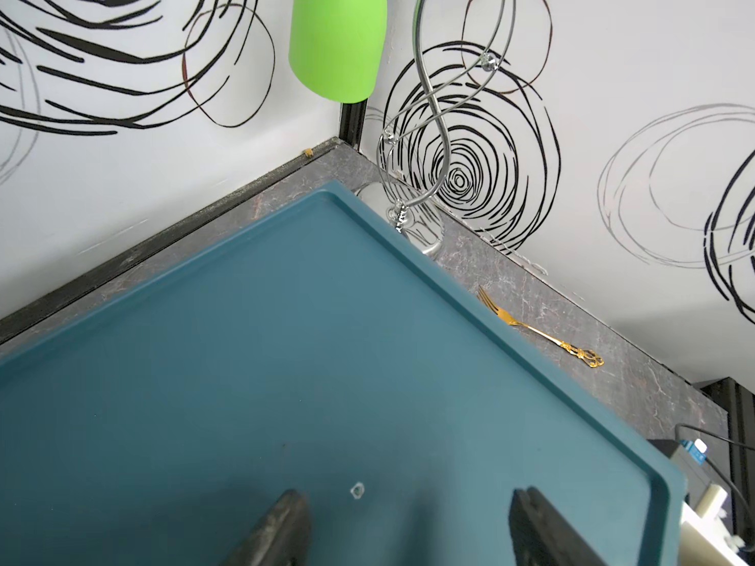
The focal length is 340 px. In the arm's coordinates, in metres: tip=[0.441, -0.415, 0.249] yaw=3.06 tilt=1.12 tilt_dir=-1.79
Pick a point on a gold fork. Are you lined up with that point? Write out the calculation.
Gold fork: pixel (580, 353)
Spot straight below the gripper: (393, 513)
Gap right in the picture ~ 0.313 m
Gap up in the picture ~ 0.218 m
Picture right, in the arm's axes = (cos(yaw), sin(yaw)) = (cos(3.06), sin(3.06)) = (-0.997, 0.082)
Picture up, in the arm's axes = (-sin(yaw), cos(yaw)) = (-0.082, -0.997)
Move = gap right * picture right + gap up * picture up = 0.313 * (-0.997, 0.082) + 0.218 * (-0.082, -0.997) = (-0.330, -0.192) m
Goal = tip + move = (0.441, -0.415) + (-0.330, -0.192) = (0.111, -0.607) m
Length of the move = sqrt((-0.330)**2 + (-0.192)**2) = 0.382 m
Lined up (within 0.02 m)? 0.382 >= 0.02, so no
